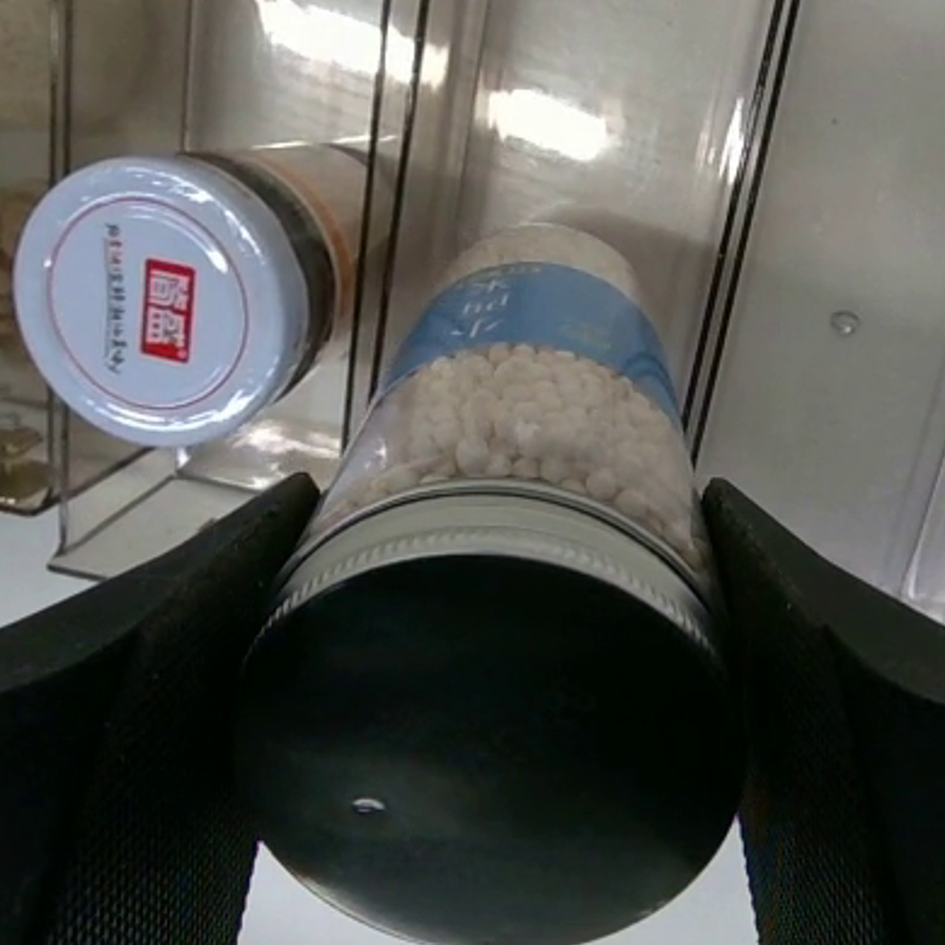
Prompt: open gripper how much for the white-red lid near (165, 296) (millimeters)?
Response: approx. 62 mm

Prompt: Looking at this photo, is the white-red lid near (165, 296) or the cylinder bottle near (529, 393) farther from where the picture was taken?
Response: the white-red lid

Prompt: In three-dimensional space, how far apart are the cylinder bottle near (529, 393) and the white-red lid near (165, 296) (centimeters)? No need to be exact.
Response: approx. 10 cm

